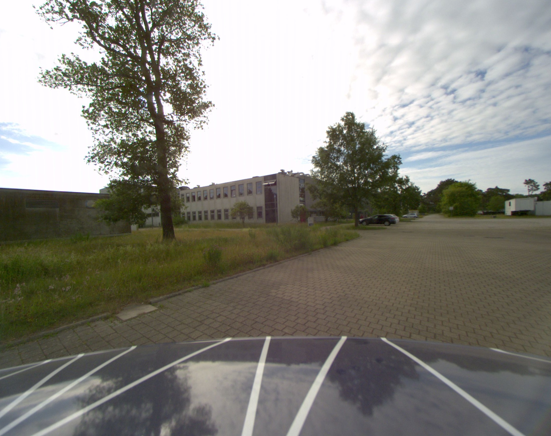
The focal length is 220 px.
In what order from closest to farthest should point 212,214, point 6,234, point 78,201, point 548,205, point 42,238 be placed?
point 6,234, point 42,238, point 78,201, point 212,214, point 548,205

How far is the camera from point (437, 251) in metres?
9.74

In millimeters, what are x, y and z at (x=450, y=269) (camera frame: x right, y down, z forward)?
(5188, 1531, 6767)

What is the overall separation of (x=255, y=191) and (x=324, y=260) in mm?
29270

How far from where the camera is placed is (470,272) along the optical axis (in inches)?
253

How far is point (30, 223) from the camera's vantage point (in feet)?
52.1

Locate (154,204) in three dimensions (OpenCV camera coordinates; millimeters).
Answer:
(-6780, -761, 12323)

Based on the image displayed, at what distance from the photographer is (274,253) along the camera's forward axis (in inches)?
318

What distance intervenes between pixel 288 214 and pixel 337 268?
28466 millimetres

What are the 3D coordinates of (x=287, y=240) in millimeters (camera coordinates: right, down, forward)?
(486, 937, 9163)

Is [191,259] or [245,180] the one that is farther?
[245,180]

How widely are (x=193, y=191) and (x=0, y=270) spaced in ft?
140

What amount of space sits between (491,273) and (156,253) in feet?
34.2

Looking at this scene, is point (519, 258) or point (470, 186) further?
point (470, 186)

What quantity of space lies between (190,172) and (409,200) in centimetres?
4384

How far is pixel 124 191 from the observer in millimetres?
11398

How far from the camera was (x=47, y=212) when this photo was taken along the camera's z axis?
16646 mm

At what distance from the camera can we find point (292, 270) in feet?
22.4

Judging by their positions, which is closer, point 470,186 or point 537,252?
point 537,252

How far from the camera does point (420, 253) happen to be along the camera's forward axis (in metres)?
9.30

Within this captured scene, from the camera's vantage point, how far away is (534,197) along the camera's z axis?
165 ft

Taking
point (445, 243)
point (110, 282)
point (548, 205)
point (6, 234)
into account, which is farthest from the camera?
point (548, 205)

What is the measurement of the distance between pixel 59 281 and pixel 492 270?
1148cm
